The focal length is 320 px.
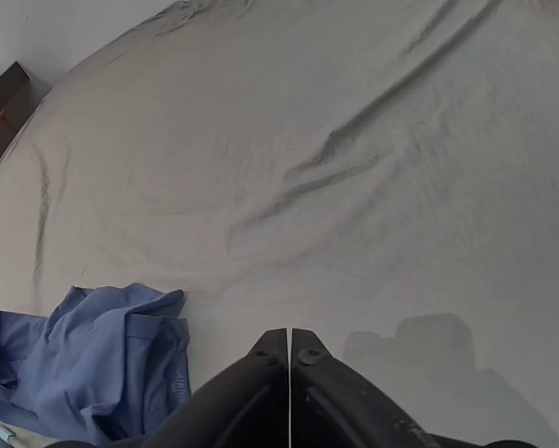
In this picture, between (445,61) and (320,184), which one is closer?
(320,184)

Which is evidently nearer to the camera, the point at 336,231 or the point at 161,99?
the point at 336,231

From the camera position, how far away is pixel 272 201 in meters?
0.315

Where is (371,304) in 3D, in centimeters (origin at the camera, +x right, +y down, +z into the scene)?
(6.7, 6.0, 22.7)

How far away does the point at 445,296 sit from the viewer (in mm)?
209

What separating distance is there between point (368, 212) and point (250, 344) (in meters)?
0.148

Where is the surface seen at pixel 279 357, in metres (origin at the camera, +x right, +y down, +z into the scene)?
(0.000, 0.039, 0.090)

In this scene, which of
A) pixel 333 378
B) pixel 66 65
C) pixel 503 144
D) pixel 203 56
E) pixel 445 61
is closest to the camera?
pixel 333 378

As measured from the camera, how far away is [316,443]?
74 mm

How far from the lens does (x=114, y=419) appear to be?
0.204m

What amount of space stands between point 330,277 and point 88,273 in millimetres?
299

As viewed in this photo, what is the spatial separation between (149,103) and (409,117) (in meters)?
0.497

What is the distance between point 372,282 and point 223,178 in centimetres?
20.8

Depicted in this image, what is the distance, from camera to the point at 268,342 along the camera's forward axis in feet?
0.328

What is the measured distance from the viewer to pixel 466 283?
207 millimetres

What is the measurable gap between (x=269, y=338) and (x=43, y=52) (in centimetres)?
192.5

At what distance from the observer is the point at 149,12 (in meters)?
1.144

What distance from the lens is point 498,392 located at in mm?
159

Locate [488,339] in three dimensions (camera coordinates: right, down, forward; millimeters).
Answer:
(141, 82, 180)

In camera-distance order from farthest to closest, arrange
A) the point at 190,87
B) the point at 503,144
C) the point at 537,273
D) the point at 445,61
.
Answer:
the point at 190,87 > the point at 445,61 > the point at 503,144 > the point at 537,273

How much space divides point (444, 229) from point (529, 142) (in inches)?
5.41

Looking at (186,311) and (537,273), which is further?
(186,311)

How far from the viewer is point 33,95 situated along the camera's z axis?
1440 mm
